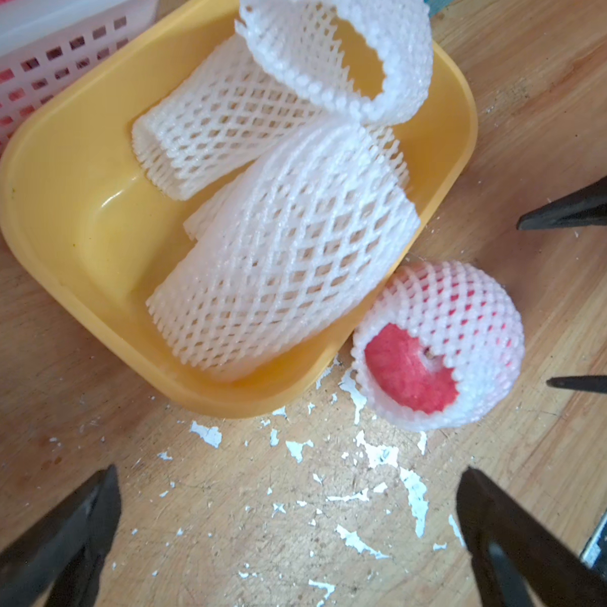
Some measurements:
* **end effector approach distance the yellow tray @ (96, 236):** 12.9 cm
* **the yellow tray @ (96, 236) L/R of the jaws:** left
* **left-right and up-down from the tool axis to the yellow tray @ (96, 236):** 11.2 cm left, 2.6 cm up
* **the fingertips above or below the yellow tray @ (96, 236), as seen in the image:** below
